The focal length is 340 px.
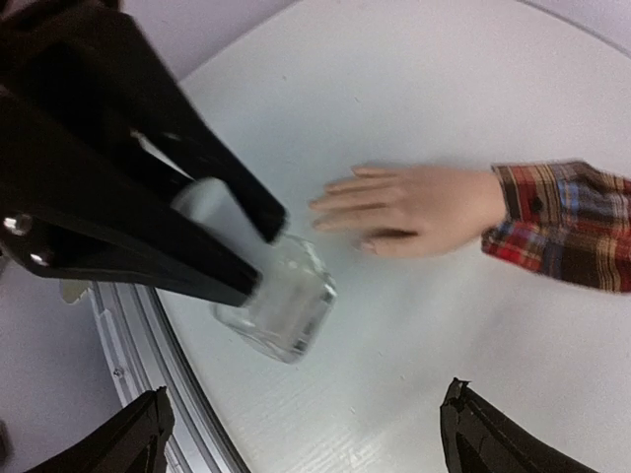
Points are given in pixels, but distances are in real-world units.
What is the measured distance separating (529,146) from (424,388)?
275 mm

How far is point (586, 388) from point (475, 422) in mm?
223

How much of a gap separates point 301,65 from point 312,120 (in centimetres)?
14.9

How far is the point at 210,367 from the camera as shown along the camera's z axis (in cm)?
31.4

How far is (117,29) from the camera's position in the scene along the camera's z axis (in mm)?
70

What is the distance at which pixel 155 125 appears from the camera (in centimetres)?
7.2

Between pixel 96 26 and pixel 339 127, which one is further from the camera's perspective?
pixel 339 127

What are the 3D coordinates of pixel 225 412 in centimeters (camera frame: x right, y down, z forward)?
(-7.9, 16.6, 28.7)

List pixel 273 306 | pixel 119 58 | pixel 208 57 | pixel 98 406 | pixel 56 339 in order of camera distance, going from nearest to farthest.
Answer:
pixel 119 58 < pixel 273 306 < pixel 98 406 < pixel 56 339 < pixel 208 57

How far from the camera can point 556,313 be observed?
23.2 centimetres

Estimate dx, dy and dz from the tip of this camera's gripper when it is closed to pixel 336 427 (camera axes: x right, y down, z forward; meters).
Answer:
(0.021, 0.107, 0.159)

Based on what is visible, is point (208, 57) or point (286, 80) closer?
point (286, 80)

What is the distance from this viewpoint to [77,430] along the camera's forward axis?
0.317 meters

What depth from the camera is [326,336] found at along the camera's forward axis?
29.2 centimetres

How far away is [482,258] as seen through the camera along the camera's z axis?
27.6 cm

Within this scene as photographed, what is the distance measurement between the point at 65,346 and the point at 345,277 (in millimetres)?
411

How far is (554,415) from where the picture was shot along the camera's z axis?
0.196m

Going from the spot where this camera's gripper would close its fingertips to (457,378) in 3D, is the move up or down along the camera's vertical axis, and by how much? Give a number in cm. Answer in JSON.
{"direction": "down", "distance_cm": 6.2}

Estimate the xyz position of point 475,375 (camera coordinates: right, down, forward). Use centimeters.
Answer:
(13.4, 11.1, 23.5)

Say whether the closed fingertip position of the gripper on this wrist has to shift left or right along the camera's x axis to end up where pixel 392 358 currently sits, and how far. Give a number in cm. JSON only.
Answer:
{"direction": "right", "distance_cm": 6.8}

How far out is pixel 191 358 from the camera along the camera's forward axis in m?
0.324

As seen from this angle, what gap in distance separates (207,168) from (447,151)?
1.061ft

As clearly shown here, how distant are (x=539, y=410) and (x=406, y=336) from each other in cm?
13.3

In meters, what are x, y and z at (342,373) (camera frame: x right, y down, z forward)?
(0.029, 0.116, 0.273)

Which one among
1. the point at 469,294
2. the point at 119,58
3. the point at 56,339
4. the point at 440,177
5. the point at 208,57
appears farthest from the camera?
the point at 208,57

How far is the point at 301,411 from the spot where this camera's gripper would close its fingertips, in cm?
20.0

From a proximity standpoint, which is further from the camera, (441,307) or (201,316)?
(201,316)
